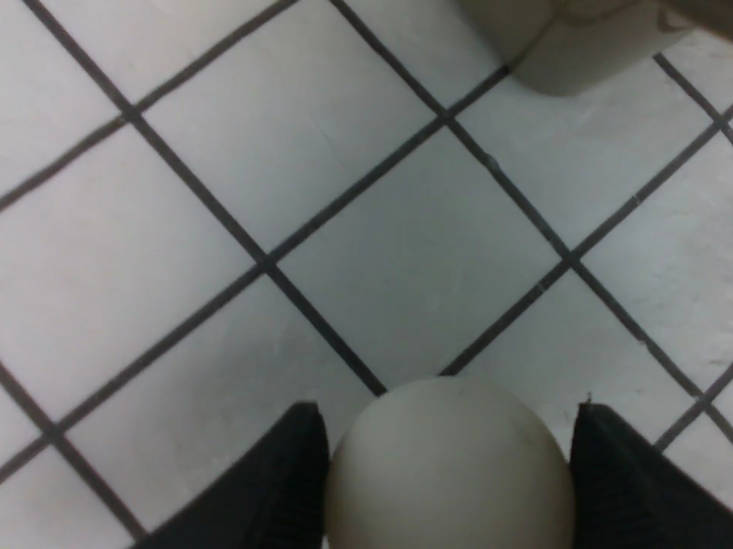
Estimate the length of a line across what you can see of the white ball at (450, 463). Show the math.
True size ≈ 3.6 cm
Endpoints: (331, 463), (566, 463)
Apparent size = 566 - 331 = 235 px
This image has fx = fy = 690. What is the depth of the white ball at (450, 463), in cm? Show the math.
Distance = focal length * true size / apparent size = 690 * 3.6 / 235 = 10.6 cm
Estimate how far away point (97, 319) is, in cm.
12.8
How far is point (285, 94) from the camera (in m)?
0.142
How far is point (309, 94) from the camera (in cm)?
14.3
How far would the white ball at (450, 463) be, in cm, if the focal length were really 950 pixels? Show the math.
Distance = focal length * true size / apparent size = 950 * 3.6 / 235 = 14.6 cm
